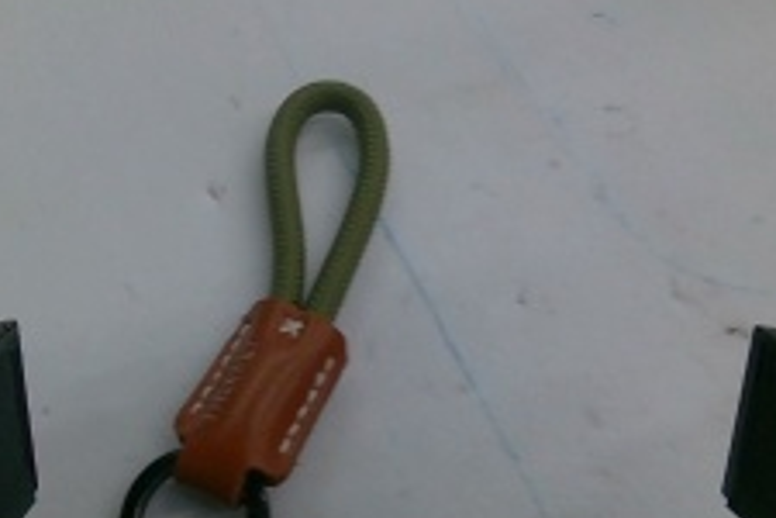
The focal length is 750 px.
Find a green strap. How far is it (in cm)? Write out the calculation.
Position in the image: (325, 98)
Edges: (270, 198), (381, 198)
Size in the image = 381 - 270 = 111 px
True size ≈ 2.5 cm
Depth = focal length · true size / size in the image = 750 · 2.5 / 111 = 16.9 cm
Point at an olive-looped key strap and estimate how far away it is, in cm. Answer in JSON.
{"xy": [256, 405], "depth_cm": 13.8}
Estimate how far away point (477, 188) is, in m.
0.181
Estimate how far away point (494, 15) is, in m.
0.211
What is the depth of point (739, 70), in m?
0.204
